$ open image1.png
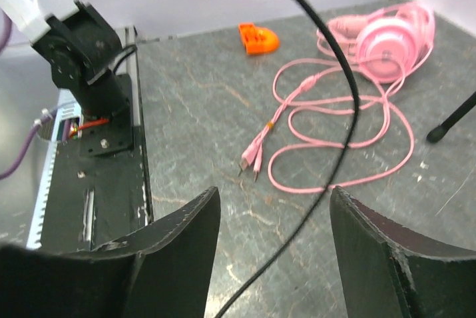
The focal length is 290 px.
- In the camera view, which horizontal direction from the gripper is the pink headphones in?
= right
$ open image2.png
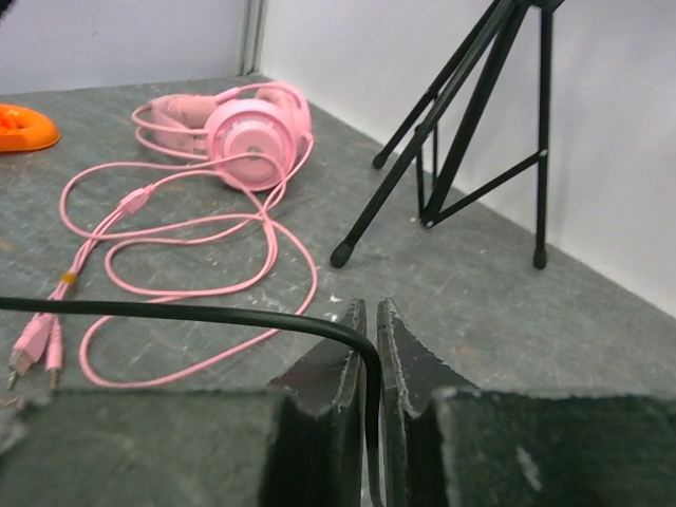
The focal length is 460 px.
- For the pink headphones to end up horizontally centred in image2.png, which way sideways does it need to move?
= right
